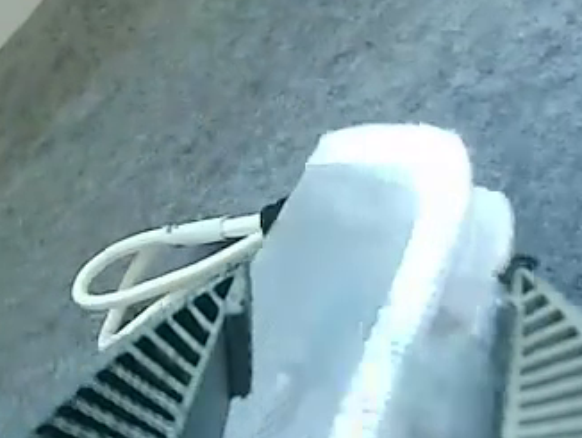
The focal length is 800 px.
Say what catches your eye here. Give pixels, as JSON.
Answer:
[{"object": "pouch", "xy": [366, 306]}]

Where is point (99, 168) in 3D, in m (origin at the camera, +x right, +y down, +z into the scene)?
(-0.093, -0.024, 0.389)

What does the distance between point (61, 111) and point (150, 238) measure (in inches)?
5.23

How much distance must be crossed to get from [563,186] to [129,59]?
253 millimetres

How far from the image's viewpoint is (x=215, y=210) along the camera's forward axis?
13.06 inches

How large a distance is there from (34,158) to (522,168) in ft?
0.868

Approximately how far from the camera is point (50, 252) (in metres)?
0.375

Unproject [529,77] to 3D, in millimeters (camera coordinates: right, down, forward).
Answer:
(83, -49, 280)

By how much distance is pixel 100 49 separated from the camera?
1.456 ft

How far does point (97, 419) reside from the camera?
0.096 meters

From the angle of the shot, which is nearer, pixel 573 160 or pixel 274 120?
pixel 573 160

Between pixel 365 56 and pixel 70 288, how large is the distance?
0.162m

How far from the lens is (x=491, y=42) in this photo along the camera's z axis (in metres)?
0.297

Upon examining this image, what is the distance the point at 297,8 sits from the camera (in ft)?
1.219

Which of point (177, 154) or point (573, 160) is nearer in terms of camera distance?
point (573, 160)

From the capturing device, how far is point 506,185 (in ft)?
0.867

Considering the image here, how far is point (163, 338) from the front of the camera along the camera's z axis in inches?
4.51
